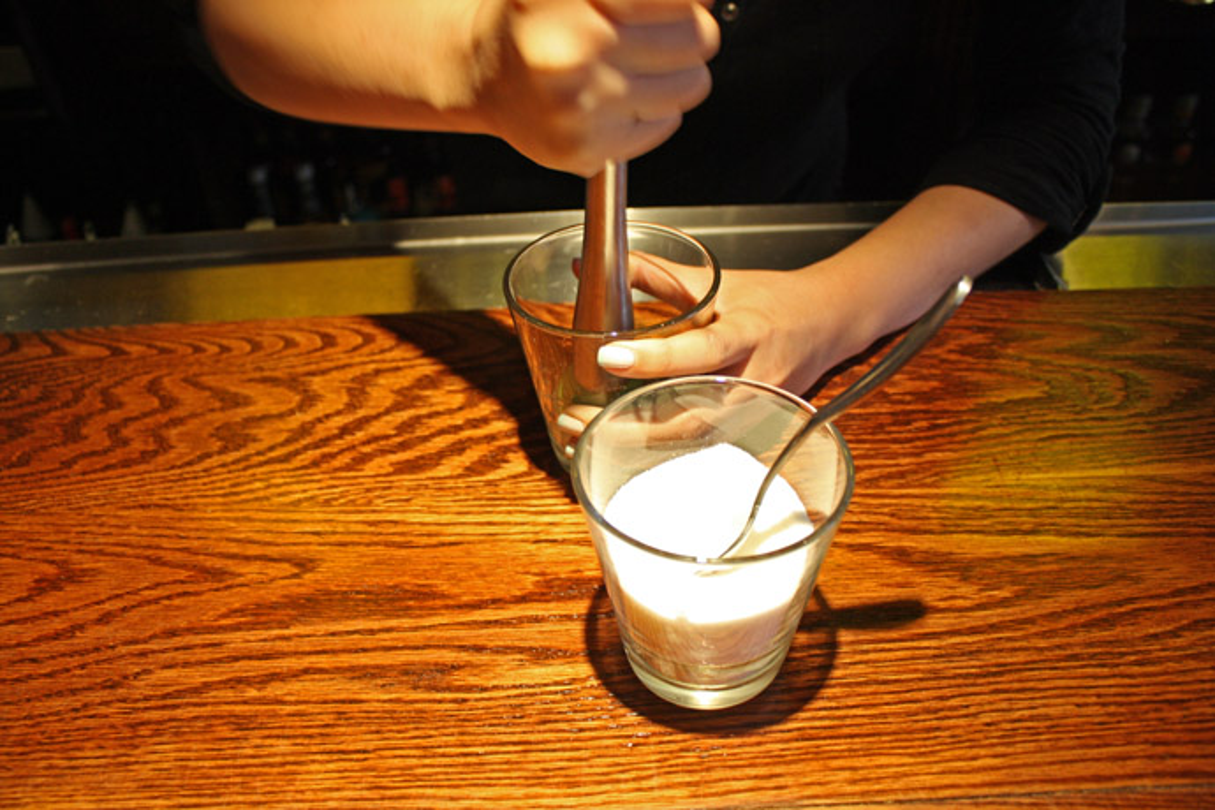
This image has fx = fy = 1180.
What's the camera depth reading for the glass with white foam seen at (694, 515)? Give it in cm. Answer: 40.5 cm.
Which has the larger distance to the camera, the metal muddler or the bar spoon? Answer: The metal muddler.
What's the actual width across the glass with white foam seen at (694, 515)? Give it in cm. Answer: 8.3 cm.
